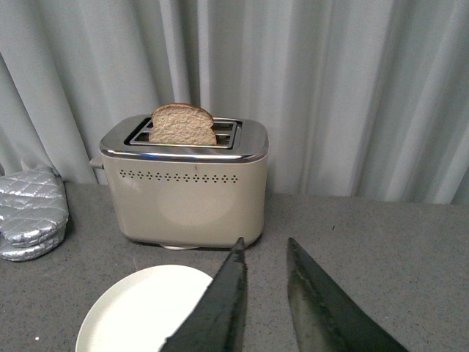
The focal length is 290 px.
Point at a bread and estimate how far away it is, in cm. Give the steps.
Pixel: (182, 124)
Edges: (152, 122), (212, 126)
Span in pixels = sqrt((212 - 152)^2 + (126 - 122)^2) = 60 px
Actual span: about 9.1 cm
Depth = focal length * actual span / span in pixels = 290 * 9.1 / 60 = 44.0 cm
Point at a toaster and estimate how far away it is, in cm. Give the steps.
Pixel: (184, 186)
Edges: (107, 179), (265, 186)
Span in pixels = sqrt((265 - 107)^2 + (186 - 179)^2) = 158 px
Actual span: about 23.6 cm
Depth = focal length * actual span / span in pixels = 290 * 23.6 / 158 = 43.3 cm
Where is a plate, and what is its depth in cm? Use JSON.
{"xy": [138, 309], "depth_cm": 39.4}
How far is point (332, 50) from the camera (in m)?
0.53
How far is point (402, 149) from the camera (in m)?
0.58
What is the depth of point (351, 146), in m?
0.58
